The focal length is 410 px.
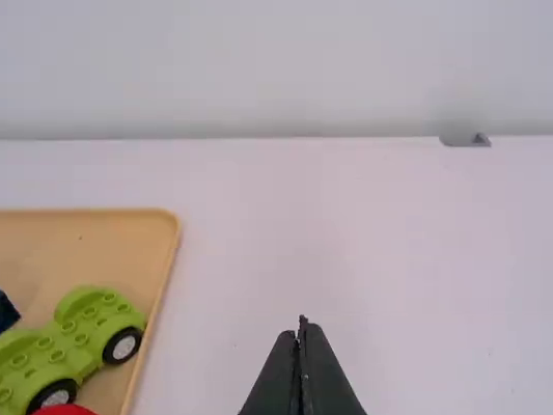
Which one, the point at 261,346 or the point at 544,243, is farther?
the point at 544,243

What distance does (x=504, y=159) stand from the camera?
499 mm

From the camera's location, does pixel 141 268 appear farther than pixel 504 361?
Yes

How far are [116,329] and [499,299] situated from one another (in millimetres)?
292

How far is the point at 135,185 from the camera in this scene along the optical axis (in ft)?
1.53

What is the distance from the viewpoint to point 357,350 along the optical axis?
28.9 cm

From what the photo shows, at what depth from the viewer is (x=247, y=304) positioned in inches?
12.80

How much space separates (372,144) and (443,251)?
21.1 centimetres

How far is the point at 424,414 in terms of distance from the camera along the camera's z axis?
251 mm

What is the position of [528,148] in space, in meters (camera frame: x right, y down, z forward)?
(0.336, -0.078, 0.518)

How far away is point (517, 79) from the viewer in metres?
0.53

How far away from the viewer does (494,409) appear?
25.1 centimetres

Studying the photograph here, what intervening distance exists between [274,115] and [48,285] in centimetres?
35.1

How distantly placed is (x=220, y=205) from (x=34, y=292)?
180mm

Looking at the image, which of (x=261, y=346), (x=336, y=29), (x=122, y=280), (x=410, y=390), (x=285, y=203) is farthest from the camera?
(x=336, y=29)

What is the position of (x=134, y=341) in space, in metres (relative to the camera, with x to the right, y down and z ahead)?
(-0.097, 0.092, 0.284)

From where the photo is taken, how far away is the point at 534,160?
1.623 feet

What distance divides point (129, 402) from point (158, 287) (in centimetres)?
9.8

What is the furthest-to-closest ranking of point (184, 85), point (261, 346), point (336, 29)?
point (184, 85)
point (336, 29)
point (261, 346)

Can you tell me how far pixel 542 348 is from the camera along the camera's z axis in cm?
28.3

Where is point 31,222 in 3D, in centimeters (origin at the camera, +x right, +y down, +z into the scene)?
(-24.1, 1.5, 41.0)

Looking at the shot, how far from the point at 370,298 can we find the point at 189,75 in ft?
1.24

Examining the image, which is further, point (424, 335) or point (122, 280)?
point (122, 280)
